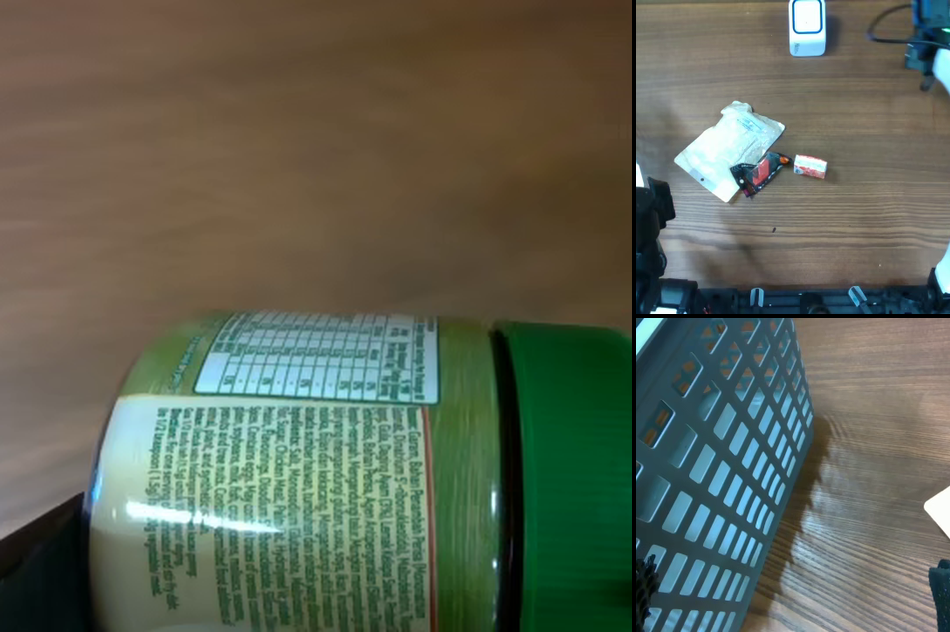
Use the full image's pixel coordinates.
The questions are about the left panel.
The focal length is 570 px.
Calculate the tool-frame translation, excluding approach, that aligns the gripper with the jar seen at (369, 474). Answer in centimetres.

Right by 0.1cm / up by 2.3cm.

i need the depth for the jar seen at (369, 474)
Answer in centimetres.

7.2cm.

